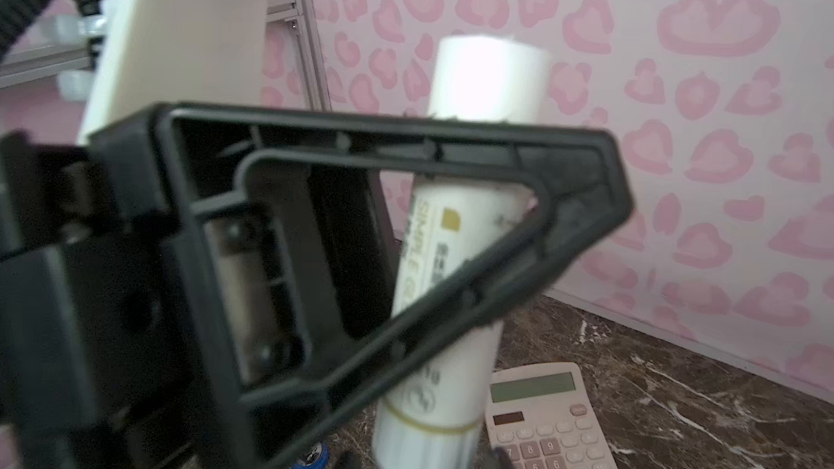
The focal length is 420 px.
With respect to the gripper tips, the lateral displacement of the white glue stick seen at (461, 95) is 10 millimetres right.
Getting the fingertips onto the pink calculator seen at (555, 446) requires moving 146 millimetres right, 324 millimetres down and 219 millimetres forward.
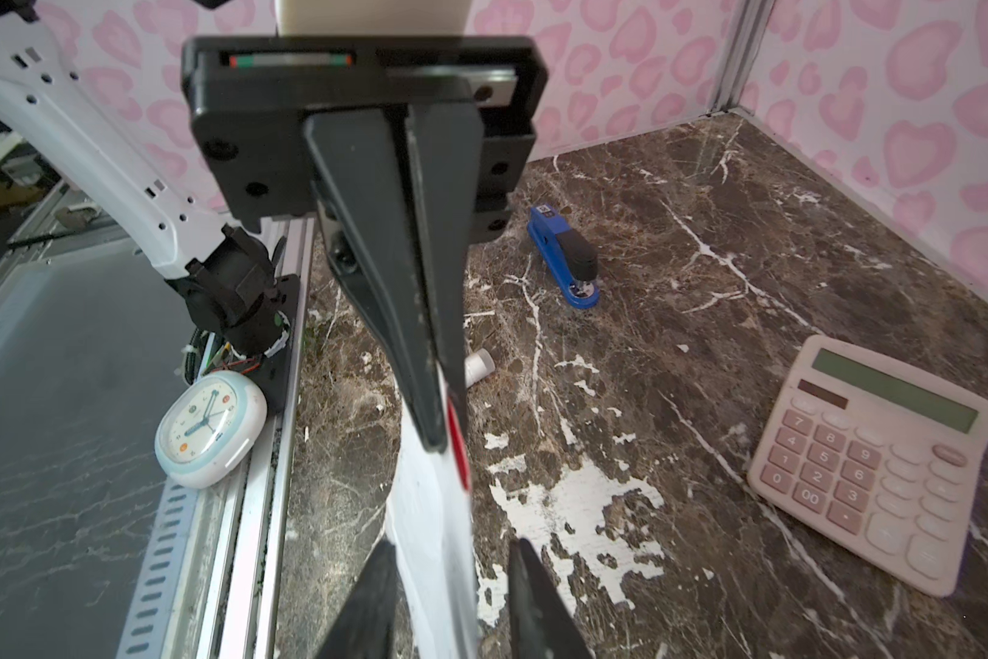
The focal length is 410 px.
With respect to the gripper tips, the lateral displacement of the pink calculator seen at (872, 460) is 327 millimetres right.
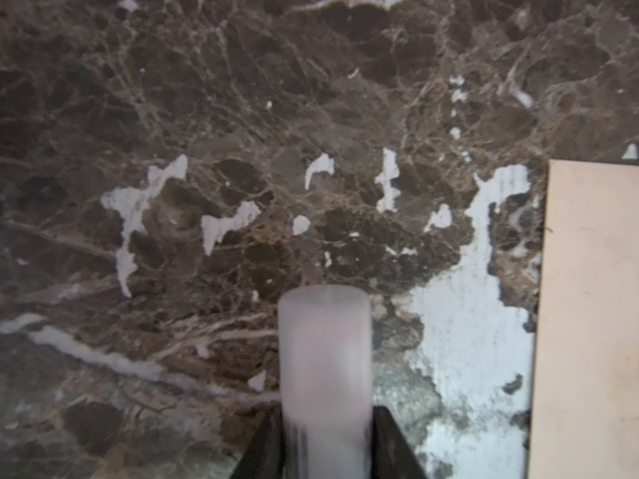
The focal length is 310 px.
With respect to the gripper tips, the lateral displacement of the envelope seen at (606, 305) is 116 millimetres right.
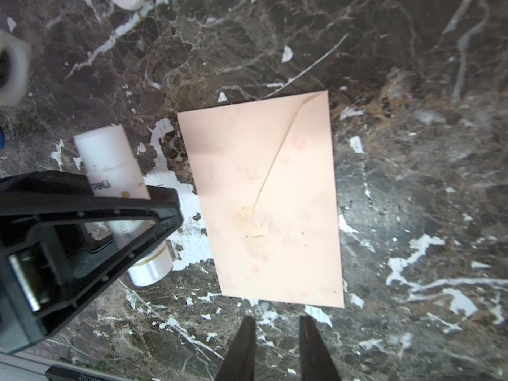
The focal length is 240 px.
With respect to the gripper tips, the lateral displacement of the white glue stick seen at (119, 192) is 84 millimetres left.
